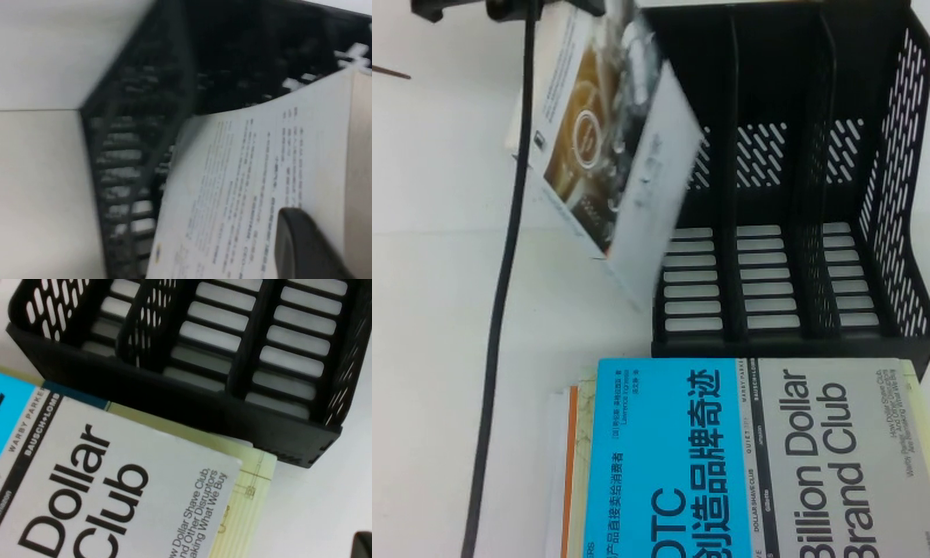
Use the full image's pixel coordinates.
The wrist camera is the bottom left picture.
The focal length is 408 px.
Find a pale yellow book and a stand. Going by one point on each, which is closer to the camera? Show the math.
Pale yellow book: at (239, 544), depth ≈ 23.5 cm
Stand: at (204, 408), depth ≈ 29.9 cm
Comparison: 23.5 < 29.9
Answer: pale yellow book
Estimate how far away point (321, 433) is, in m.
0.280
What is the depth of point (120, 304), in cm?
40.3
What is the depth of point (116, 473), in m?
0.221
